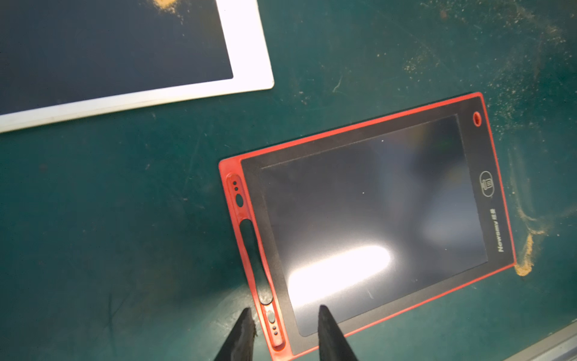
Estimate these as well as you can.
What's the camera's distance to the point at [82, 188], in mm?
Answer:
129 mm or so.
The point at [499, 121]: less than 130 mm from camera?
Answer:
no
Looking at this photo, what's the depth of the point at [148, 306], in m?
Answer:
0.137 m.
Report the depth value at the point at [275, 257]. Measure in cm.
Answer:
14.7 cm.
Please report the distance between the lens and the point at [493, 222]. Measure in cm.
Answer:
The camera is 17.4 cm from the point at [493, 222].
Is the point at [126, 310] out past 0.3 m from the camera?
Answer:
no
